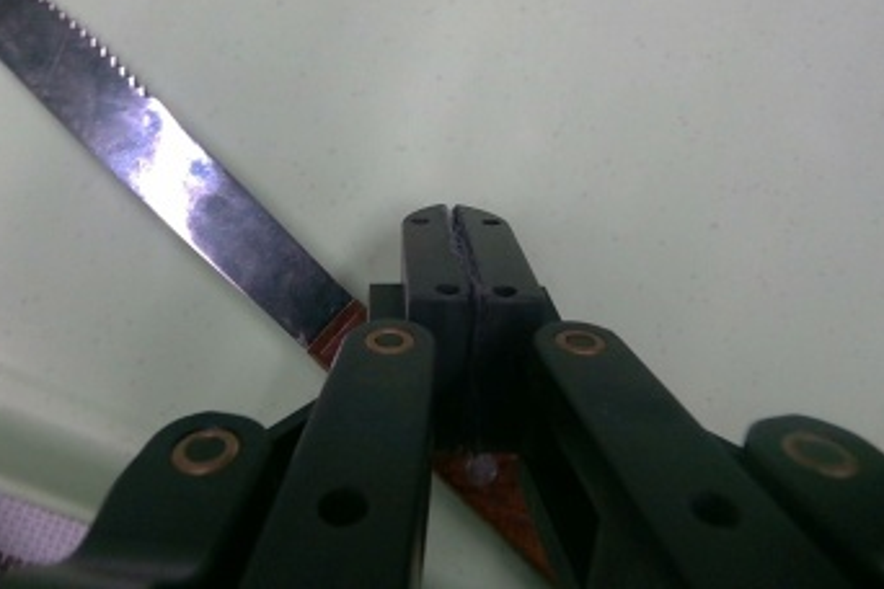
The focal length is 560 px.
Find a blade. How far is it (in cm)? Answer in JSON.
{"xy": [122, 125], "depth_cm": 10.5}
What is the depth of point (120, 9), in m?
0.10
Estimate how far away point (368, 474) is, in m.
0.05
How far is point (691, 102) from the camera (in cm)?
11.7
